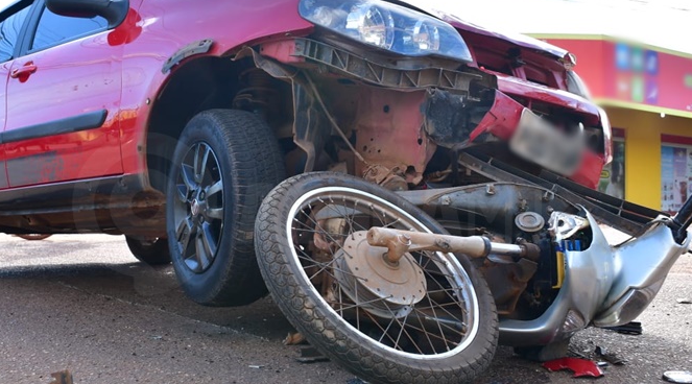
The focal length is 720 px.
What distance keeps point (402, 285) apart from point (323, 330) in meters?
0.43

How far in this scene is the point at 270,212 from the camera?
2.37 metres

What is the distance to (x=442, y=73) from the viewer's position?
8.90ft

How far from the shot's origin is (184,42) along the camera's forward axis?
9.86 ft

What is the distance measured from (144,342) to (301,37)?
1.52m

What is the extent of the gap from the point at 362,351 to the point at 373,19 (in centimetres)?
120

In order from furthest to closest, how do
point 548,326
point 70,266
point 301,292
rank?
point 70,266 > point 548,326 > point 301,292

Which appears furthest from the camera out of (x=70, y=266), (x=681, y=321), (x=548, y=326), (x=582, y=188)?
(x=70, y=266)

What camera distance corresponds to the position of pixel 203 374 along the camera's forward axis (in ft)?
8.72

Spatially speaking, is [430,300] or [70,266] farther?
[70,266]

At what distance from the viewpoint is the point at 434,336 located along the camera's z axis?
2.48 meters

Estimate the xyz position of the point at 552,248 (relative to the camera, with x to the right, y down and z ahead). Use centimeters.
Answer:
(76, 21, 270)

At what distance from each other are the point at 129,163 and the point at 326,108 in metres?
1.02

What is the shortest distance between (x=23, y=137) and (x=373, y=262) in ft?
8.20

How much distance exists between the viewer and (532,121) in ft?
10.0

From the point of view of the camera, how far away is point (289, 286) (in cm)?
219

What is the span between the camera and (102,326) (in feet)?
11.5

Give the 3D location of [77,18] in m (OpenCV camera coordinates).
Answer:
(-1.44, -0.93, 3.83)

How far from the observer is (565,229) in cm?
273

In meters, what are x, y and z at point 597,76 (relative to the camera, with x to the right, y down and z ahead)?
(2.59, -1.19, 7.59)

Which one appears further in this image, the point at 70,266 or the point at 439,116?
the point at 70,266

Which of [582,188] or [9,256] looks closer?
[582,188]

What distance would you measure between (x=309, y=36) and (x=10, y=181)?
2.43m
